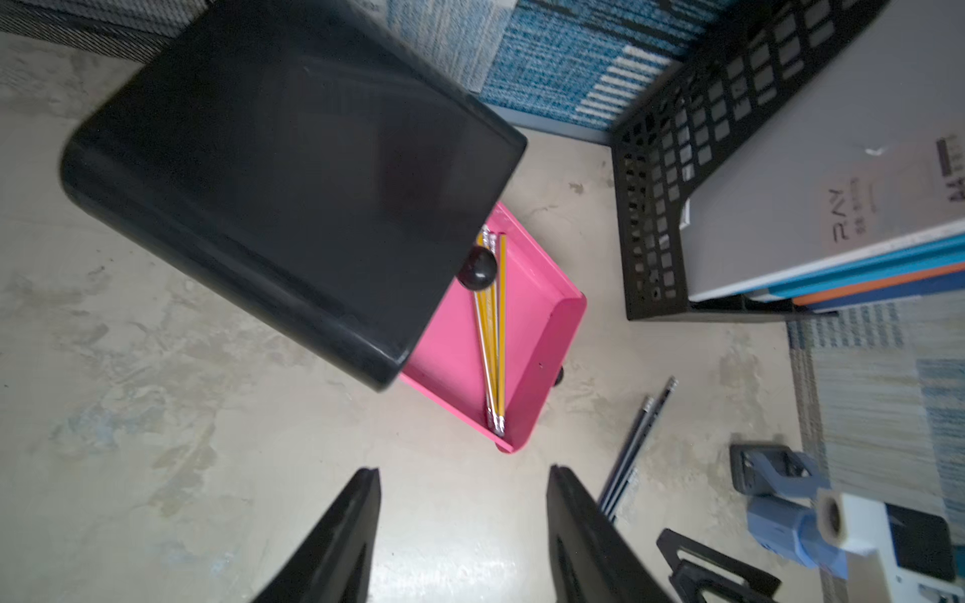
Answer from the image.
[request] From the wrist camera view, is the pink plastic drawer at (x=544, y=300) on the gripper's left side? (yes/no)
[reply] No
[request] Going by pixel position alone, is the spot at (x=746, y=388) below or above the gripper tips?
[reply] Above
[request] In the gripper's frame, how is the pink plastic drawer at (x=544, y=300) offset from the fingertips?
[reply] 8.4 cm right, then 9.0 cm down, then 27.8 cm forward
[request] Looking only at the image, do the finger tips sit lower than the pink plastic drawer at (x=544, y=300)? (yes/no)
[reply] Yes
